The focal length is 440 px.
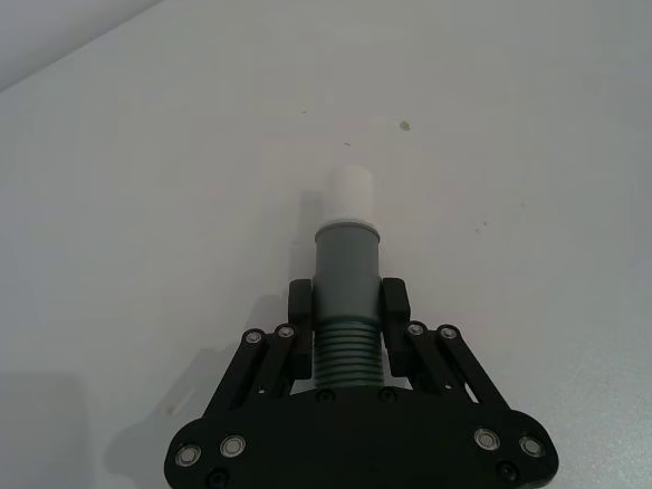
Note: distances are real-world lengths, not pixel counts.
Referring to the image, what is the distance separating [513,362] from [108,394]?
0.522ft

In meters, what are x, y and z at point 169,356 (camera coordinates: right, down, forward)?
(-0.065, 0.046, 0.182)

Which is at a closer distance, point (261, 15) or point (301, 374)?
point (301, 374)

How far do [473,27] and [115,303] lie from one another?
24.6cm

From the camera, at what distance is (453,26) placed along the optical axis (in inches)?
10.11

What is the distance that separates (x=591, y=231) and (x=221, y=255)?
168 mm

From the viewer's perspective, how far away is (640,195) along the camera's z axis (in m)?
0.212

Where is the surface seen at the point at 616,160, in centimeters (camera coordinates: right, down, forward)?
(14.9, -4.3, 22.1)

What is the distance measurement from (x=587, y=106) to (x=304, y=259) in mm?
179

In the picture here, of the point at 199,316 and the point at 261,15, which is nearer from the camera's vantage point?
the point at 199,316

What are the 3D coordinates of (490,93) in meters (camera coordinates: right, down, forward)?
(0.088, -0.081, 0.233)

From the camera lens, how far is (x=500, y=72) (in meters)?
0.242

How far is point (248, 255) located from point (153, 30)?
0.546 ft

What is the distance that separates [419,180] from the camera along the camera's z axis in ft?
0.665

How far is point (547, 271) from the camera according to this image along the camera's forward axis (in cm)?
18.6

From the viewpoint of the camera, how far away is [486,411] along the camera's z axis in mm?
108

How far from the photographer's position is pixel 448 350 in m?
0.145

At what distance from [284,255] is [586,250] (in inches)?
5.31

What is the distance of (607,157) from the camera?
0.221m

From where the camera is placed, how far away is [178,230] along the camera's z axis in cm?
20.1

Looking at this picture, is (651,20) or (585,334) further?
(651,20)
